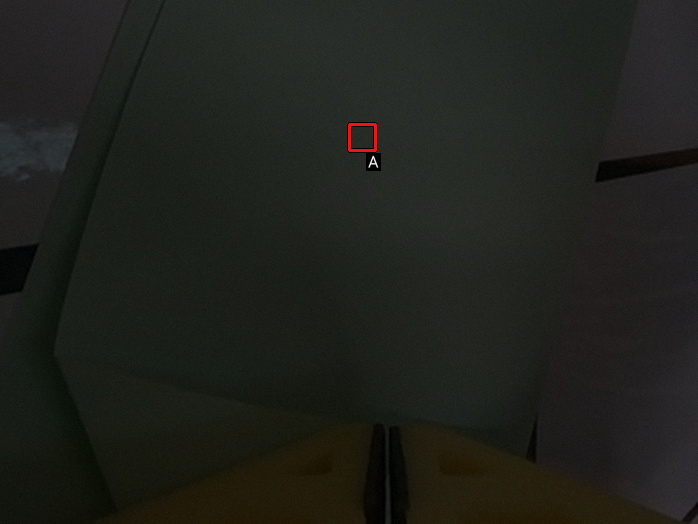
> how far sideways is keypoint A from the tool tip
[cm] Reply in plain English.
0.3 cm to the left, approximately.
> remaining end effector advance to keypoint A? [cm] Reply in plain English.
Roughly 2.0 cm.
